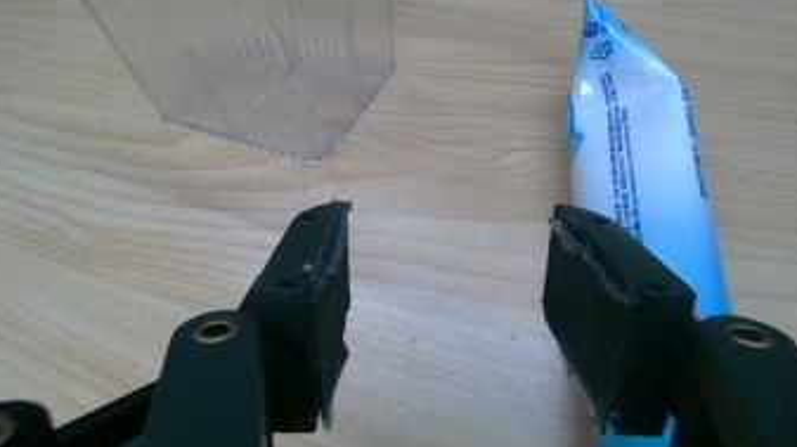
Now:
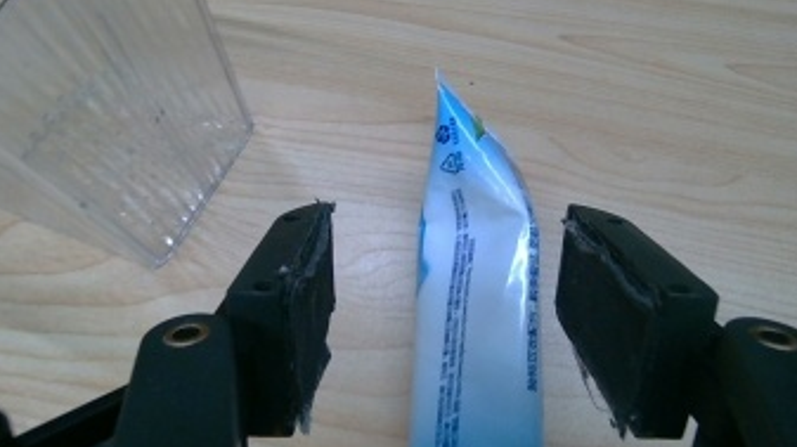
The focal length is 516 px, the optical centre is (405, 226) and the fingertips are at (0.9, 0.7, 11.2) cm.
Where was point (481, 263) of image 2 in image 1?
[638, 120]
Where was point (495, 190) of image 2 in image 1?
[643, 66]
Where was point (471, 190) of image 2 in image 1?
[620, 69]
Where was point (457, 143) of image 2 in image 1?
[606, 34]
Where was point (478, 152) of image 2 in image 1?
[625, 41]
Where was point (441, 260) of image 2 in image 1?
[595, 128]
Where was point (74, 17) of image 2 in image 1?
out of view
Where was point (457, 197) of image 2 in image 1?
[606, 80]
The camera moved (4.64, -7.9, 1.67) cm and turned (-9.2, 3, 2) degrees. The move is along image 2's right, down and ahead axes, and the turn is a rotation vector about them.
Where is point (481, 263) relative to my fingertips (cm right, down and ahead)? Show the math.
Match in image 1: (638, 120)
Lens distortion: small
With the camera's turn undone = (638, 120) rotated by (9.2, -3, -2) degrees = (611, 25)
Disparity in y = 25 − 263 = -238 px
Pixels from centre = 25 − 226 = -201 px
Depth = (focal length × move down − pixels from centre × move ahead) / disparity = (516 × (-7.9) − (-201) × 1.67) / (-238) = (-4076.4 − (-335.67)) / (-238) = -3740.73 / (-238) = 15.7 cm
Right of the camera = (x − centre x) × depth / focal length = (481 − 405) × 15.7 / 516 = 2.3 cm
Down from the camera = (y − centre y) × depth / focal length = (263 − 226) × 15.7 / 516 = 1.1 cm
Offset = (right, down, depth) − fingertips = (2.3, 1.1, 15.7) − (0.9, 0.7, 11.2) = (1.4, 0.4, 4.5) cm
Between the fingers? no
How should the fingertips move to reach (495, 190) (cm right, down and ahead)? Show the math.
Match in image 1: (643, 66)
Lens distortion: small
With the camera's turn undone = (643, 66) rotated by (9.2, -3, -2) degrees = (618, -34)
Disparity in y = -34 − 190 = -224 px
Pixels from centre = -34 − 226 = -260 px
Depth = (focal length × move down − pixels from centre × move ahead) / disparity = (516 × (-7.9) − (-260) × 1.67) / (-224) = (-4076.4 − (-434.2)) / (-224) = -3642.2 / (-224) = 16.3 cm
Right of the camera = (x − centre x) × depth / focal length = (495 − 405) × 16.3 / 516 = 2.8 cm
Down from the camera = (y − centre y) × depth / focal length = (190 − 226) × 16.3 / 516 = -1.1 cm
Offset = (right, down, depth) − fingertips = (2.8, -1.1, 16.3) − (0.9, 0.7, 11.2) = (1.9, -1.8, 5.1) cm
Between the fingers? no
